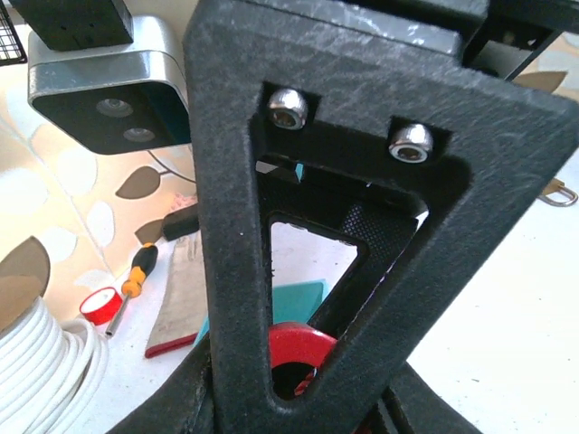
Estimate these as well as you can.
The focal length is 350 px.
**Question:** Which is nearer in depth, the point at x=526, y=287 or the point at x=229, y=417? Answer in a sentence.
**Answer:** Comparing the point at x=526, y=287 and the point at x=229, y=417, the smaller distance from the camera belongs to the point at x=229, y=417.

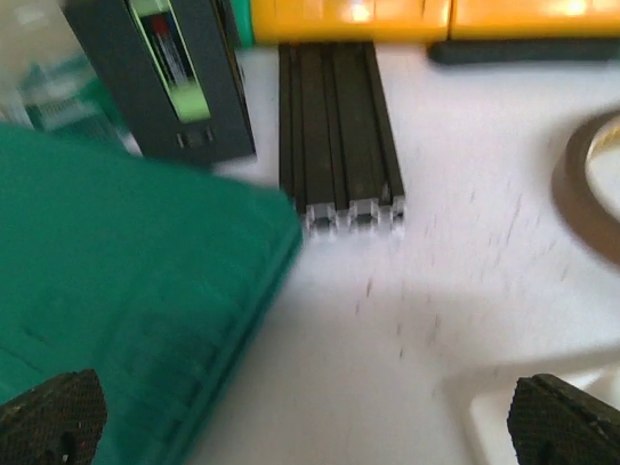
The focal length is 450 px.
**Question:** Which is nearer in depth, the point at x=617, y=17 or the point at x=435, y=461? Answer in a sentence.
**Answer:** Comparing the point at x=617, y=17 and the point at x=435, y=461, the smaller distance from the camera belongs to the point at x=435, y=461.

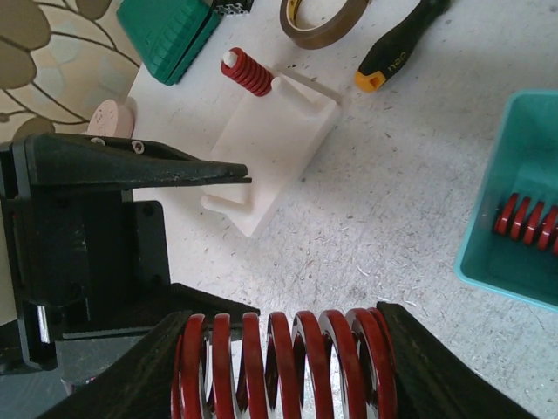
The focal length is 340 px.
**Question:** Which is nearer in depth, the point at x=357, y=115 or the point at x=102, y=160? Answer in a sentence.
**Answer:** Comparing the point at x=357, y=115 and the point at x=102, y=160, the smaller distance from the camera belongs to the point at x=102, y=160.

